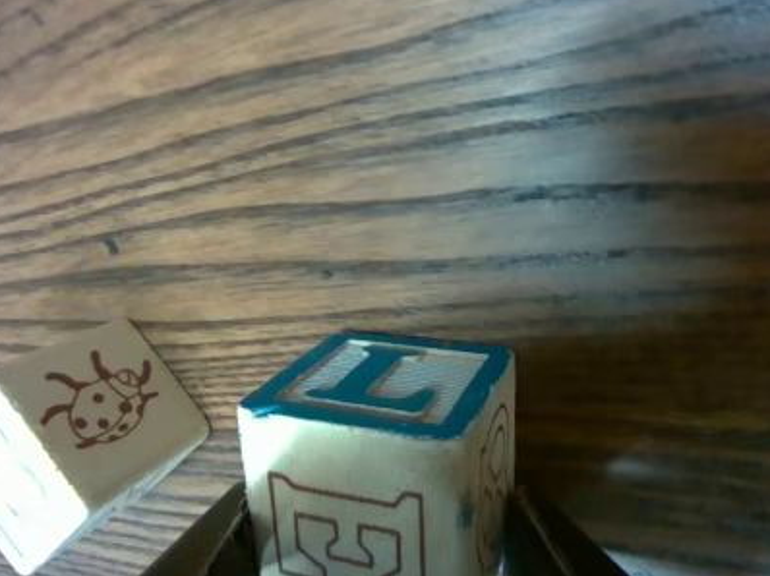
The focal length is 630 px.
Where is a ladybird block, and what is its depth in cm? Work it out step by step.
Location: (74, 424)
Endpoints: (14, 362), (118, 506)
Span in the image = √((118 - 14)² + (506 - 362)²) = 178 px
Physical span ≈ 3.0 cm
Depth = focal length · physical span / span in the image = 630 · 3.0 / 178 = 10.6 cm
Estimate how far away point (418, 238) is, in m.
0.096
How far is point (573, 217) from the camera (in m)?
0.086
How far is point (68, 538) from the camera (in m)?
0.102
